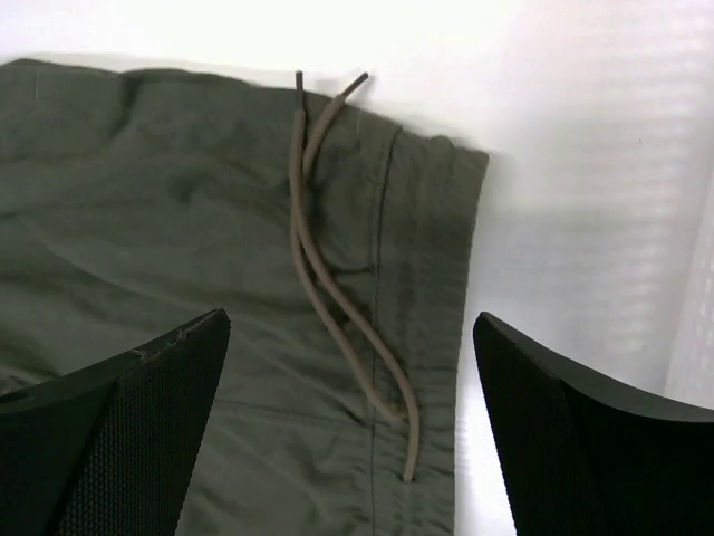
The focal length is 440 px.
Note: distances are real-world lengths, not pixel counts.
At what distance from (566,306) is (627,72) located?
12.7 cm

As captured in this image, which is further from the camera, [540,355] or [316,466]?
[316,466]

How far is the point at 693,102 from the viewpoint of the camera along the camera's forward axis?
0.735 feet

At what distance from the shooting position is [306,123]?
23.3 cm

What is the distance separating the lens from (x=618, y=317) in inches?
9.41

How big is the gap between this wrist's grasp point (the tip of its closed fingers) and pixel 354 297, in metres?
0.093

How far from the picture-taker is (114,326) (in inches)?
10.47

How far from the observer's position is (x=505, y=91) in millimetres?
232

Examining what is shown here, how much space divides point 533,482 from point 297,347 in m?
0.178

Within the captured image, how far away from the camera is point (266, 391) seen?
0.858 feet

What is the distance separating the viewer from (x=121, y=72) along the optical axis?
251 mm

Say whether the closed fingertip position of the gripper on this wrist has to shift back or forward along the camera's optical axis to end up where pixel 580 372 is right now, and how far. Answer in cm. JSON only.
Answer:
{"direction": "back", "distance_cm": 5.6}

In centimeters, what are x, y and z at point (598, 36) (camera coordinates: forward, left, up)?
(22.5, -12.0, 11.9)

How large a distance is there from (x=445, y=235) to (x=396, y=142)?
5.5 cm

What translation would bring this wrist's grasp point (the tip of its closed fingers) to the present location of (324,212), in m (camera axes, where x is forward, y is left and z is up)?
(0.089, 0.017, 0.047)

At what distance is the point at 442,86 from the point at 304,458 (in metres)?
0.229

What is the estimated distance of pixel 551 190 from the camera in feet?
0.771

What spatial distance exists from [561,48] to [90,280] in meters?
0.299

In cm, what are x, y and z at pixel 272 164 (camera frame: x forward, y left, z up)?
(24.2, 5.2, 5.5)

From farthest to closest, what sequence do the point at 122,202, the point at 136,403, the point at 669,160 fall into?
the point at 122,202, the point at 669,160, the point at 136,403

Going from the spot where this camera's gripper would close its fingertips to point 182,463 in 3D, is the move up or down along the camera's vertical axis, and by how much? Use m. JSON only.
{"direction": "down", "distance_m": 0.033}

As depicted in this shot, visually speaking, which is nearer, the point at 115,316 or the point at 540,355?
the point at 540,355

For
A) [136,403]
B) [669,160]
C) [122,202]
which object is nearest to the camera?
[136,403]

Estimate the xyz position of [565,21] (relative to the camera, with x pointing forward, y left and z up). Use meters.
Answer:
(0.226, -0.103, 0.127)

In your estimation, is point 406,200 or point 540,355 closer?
point 540,355

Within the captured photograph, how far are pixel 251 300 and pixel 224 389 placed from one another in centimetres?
5.8

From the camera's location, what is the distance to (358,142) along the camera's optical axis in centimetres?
23.3
